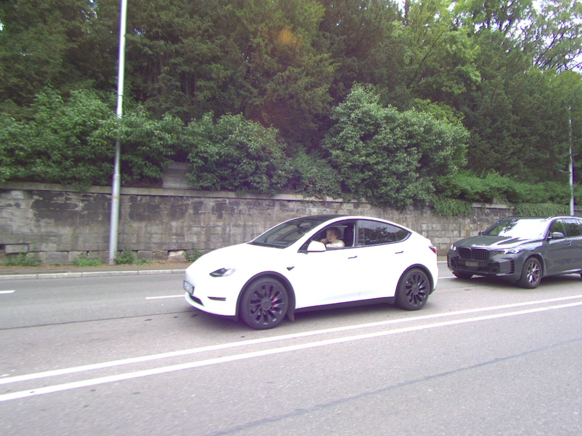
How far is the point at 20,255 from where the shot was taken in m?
9.38

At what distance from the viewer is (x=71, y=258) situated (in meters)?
9.99

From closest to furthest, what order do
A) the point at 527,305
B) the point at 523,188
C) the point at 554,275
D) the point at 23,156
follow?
the point at 527,305, the point at 23,156, the point at 554,275, the point at 523,188

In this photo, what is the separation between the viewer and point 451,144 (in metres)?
16.3

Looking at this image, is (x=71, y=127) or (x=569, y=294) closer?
(x=569, y=294)

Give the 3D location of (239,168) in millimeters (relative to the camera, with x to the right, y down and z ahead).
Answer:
(-1716, -1572, 11855)

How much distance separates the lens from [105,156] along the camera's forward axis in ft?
35.0

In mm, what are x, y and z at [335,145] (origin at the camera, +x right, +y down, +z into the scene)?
(1799, -2872, 14903)

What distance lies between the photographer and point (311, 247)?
530 cm

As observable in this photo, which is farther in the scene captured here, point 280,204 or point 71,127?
point 280,204

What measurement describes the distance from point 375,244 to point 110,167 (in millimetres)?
8133

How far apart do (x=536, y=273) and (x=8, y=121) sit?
13.9 meters

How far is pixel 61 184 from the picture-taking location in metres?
9.92

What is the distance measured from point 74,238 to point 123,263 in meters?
1.57

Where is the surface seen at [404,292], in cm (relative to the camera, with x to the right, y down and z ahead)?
(192, 121, 621)

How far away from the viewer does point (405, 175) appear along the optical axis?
1544cm

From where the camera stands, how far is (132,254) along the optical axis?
1069cm

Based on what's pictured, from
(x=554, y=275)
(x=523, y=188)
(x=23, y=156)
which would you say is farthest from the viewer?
(x=523, y=188)

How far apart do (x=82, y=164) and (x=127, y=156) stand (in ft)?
4.07

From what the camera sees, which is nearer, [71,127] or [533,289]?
[533,289]

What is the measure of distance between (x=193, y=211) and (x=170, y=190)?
1016 mm

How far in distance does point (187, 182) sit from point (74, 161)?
3250mm

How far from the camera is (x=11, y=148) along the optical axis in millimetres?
9559
